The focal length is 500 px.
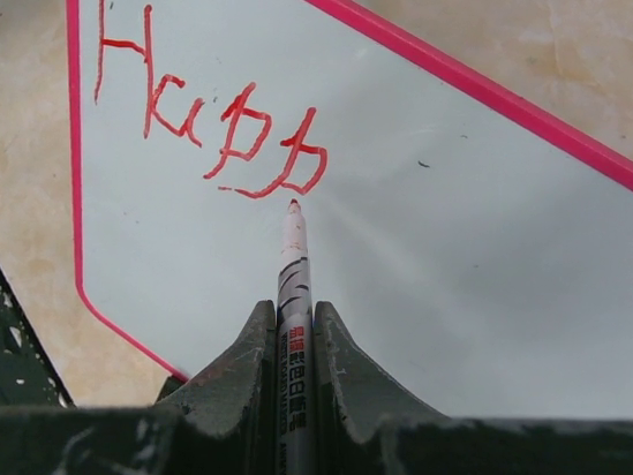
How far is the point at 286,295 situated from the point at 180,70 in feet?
0.379

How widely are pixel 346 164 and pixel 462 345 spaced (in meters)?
0.092

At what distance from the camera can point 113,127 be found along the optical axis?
0.794 feet

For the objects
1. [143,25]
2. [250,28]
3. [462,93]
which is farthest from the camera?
[143,25]

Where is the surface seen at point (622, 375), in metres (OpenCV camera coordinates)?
(0.114, 0.051, 0.184)

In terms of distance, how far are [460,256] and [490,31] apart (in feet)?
0.860

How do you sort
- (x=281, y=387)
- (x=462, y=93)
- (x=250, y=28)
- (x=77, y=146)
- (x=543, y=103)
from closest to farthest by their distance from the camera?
1. (x=281, y=387)
2. (x=462, y=93)
3. (x=250, y=28)
4. (x=77, y=146)
5. (x=543, y=103)

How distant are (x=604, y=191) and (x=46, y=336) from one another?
39.6 cm

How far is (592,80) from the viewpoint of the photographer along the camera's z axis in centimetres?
36.8

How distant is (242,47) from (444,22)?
0.253 meters

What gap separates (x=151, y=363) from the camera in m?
0.380

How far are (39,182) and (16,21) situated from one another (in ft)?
0.467

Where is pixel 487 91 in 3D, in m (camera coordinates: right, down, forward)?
(0.052, -0.045, 0.153)

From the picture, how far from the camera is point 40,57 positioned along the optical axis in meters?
0.413

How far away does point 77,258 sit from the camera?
323 millimetres

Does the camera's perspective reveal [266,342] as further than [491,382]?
No

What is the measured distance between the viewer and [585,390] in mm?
195

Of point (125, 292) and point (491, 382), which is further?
point (125, 292)

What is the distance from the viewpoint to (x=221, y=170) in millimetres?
223

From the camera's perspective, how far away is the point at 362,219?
0.201 metres

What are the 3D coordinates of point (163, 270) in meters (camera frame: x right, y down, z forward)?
(-0.088, 0.019, 0.287)

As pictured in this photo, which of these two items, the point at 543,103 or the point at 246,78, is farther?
the point at 543,103

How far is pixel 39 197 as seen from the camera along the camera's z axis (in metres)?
0.402
